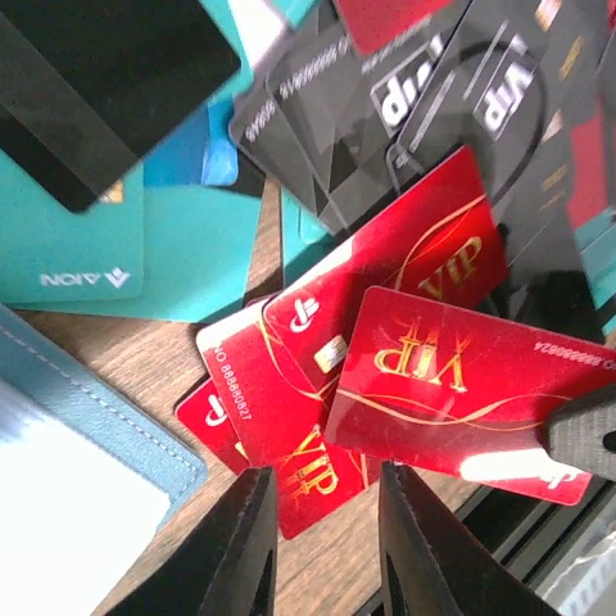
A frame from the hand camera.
Operator: To pass between the red card at (447, 390) and the thin credit card at (276, 411) without going around either, which side of the thin credit card at (276, 411) should the fingers skim past, right or left? Answer in JSON.
Robot: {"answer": "right"}
Operator: If the black VIP card at (91, 82) were pushed sideways toward the image's middle, would it go right or left? Answer in JSON.
Robot: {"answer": "right"}
Operator: Which side edge of the image is the black VIP card at (91, 82) not nearer to than the red card at (447, 390), right or left? Answer in JSON.
Robot: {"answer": "right"}
